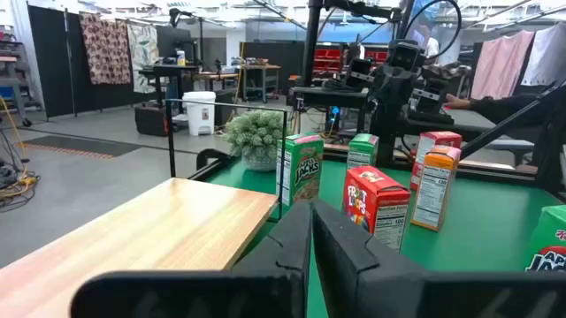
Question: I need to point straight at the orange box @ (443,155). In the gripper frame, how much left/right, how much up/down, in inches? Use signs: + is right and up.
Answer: (+8.6, -3.1)

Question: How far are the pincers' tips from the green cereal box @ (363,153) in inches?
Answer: 15.6

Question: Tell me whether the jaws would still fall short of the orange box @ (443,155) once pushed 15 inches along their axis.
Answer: No.

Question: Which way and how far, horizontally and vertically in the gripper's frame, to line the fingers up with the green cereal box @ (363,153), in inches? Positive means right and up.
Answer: (+4.7, -3.8)

